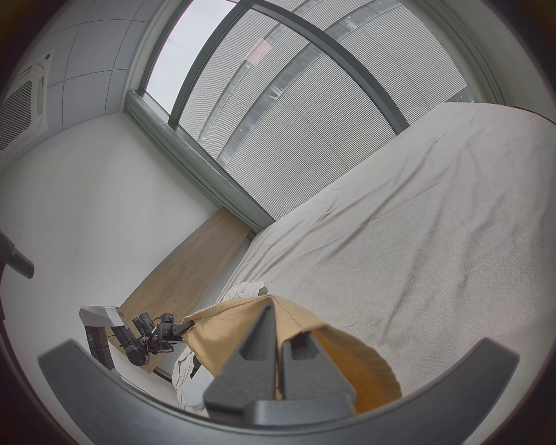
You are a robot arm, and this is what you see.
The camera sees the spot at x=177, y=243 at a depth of 1098 mm.
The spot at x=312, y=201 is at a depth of 1051 mm.
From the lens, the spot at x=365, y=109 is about 815 mm away.
